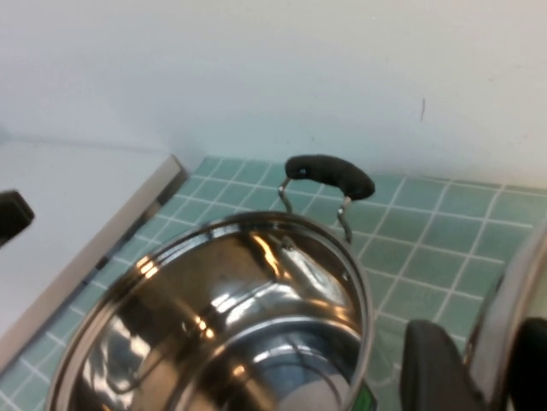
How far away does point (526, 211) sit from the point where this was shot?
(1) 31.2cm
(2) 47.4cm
2
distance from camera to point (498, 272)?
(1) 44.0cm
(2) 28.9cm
1
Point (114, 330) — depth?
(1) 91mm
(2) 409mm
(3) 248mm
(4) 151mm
2
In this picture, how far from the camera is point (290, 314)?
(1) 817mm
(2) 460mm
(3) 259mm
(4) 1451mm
2
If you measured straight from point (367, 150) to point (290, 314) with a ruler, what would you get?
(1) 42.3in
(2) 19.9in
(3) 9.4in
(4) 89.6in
3
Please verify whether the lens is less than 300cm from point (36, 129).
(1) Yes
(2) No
1
